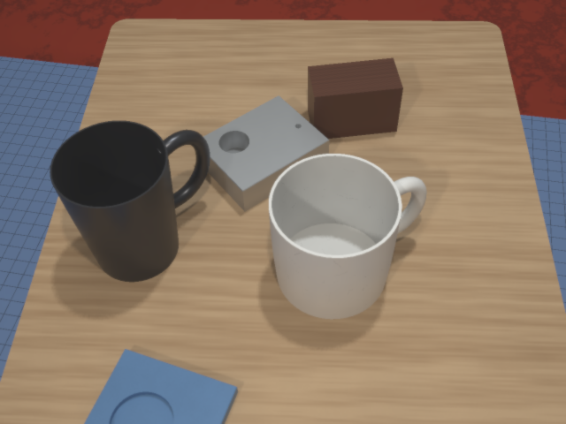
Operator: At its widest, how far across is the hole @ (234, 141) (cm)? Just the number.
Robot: 2.3
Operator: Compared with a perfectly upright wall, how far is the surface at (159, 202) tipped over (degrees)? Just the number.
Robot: 4
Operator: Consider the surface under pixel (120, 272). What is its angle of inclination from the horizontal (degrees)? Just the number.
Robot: 85
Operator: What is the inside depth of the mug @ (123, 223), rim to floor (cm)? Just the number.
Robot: 8.4
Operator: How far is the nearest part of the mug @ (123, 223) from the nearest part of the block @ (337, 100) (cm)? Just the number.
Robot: 9.2
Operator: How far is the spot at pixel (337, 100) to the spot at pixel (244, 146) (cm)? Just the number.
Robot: 8.0
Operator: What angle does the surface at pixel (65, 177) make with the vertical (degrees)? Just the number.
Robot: 4
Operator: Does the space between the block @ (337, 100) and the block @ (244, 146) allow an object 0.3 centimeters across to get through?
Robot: Yes.
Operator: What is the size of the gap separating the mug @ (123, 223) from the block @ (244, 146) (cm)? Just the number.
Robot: 1.5
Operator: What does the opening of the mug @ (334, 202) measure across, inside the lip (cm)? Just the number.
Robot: 7.6
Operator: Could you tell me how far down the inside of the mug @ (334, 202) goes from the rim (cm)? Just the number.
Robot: 6.9
